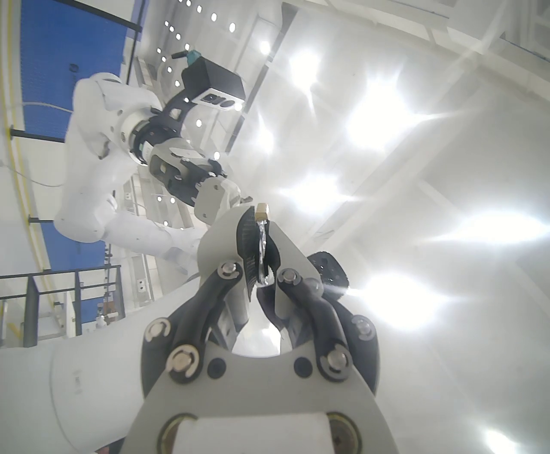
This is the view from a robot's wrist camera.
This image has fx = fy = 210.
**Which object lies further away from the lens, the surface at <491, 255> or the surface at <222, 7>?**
The surface at <222, 7>

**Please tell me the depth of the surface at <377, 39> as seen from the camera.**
3.24 metres

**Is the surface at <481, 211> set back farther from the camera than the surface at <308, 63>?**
No

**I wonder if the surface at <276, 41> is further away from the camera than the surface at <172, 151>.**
Yes

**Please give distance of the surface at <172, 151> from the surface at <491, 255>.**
3.73 metres

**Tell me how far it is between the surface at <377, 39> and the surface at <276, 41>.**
2.08 metres

